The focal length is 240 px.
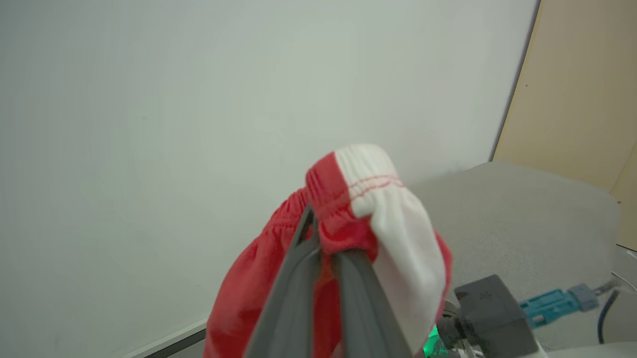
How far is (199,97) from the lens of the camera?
1.549 ft

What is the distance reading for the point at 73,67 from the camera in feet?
1.152

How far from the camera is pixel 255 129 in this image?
22.15 inches

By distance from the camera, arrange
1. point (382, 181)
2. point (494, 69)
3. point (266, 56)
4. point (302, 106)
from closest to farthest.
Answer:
point (382, 181)
point (266, 56)
point (302, 106)
point (494, 69)

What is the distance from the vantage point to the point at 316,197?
86mm

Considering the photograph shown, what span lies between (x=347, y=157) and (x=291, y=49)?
568 millimetres

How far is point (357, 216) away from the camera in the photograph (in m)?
0.076

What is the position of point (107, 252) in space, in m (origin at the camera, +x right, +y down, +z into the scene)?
(-0.414, 0.126, 0.461)

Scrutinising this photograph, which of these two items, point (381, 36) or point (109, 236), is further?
point (381, 36)

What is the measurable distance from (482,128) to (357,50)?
104.5cm

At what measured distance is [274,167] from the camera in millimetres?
628

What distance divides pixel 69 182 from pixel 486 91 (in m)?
1.580

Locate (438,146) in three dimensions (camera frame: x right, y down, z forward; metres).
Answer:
(0.547, -0.195, 1.095)

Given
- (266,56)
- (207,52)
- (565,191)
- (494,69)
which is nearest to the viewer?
(207,52)

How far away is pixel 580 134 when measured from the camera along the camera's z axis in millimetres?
1072

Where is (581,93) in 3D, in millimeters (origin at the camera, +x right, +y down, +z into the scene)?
(1200, -437, 1037)

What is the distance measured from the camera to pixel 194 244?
0.567 meters

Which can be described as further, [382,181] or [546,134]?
[546,134]

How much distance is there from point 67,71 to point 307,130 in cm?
46.7

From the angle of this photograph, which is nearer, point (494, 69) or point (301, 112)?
point (301, 112)

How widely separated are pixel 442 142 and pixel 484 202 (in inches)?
17.22

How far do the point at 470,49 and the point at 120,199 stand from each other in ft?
4.218

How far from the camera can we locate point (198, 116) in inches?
18.99
